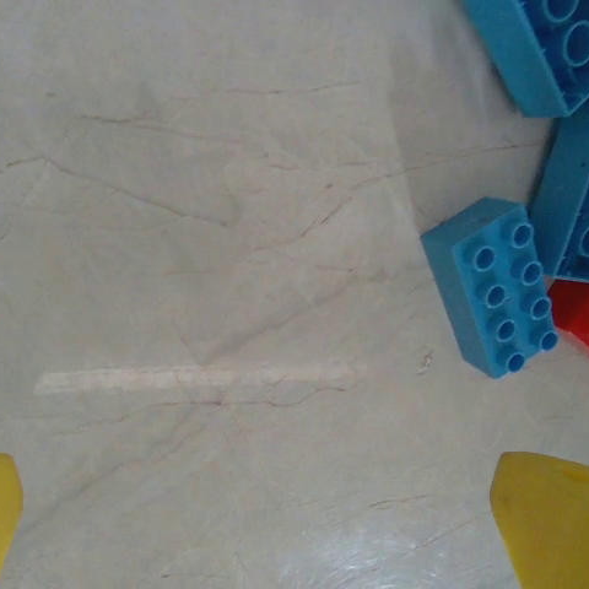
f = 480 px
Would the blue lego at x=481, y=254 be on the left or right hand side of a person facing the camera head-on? left
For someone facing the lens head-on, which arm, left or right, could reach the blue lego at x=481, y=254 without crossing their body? left
